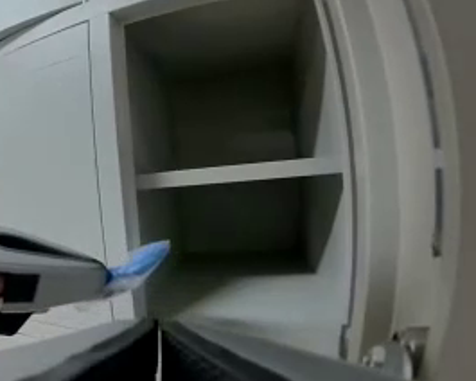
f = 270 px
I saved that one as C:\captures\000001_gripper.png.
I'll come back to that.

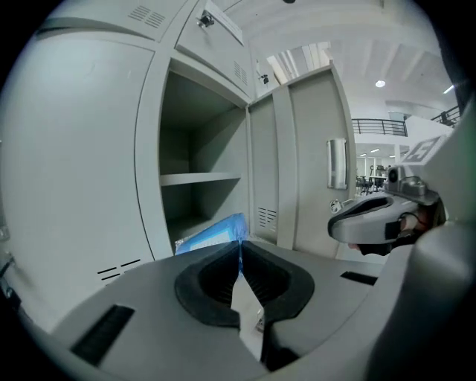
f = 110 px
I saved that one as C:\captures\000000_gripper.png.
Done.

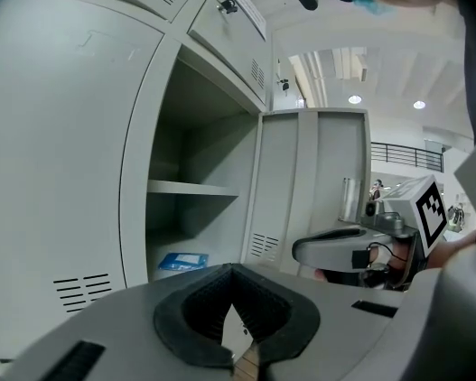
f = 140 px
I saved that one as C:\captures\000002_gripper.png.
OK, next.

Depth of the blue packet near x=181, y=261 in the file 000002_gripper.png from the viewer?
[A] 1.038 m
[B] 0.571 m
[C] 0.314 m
[C]
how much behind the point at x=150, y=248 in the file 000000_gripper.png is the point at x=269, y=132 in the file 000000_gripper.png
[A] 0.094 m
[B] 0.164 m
[B]
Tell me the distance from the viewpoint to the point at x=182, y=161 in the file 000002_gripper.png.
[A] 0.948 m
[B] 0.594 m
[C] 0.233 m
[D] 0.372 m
[B]
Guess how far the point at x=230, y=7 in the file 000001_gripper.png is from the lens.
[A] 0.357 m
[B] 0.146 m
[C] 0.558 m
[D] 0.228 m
[A]
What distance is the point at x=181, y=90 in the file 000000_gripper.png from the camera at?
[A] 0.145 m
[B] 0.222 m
[B]
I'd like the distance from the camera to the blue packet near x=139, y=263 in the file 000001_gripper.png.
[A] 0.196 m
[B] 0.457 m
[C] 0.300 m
[A]
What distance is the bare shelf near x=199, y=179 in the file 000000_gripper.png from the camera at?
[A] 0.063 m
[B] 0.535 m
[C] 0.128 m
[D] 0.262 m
[D]
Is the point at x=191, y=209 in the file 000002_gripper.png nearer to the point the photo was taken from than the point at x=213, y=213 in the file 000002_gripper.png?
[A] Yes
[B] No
[B]
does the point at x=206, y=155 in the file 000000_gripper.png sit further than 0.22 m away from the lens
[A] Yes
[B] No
[A]
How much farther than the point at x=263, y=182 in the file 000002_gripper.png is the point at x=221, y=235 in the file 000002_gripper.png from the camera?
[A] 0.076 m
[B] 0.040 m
[A]
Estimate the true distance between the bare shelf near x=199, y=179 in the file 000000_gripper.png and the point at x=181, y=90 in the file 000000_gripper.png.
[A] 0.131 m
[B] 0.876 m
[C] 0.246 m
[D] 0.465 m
[C]
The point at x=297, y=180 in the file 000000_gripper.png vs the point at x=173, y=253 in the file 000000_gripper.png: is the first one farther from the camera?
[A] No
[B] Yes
[B]
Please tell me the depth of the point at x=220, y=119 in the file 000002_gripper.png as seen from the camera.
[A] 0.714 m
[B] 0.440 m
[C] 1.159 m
[B]
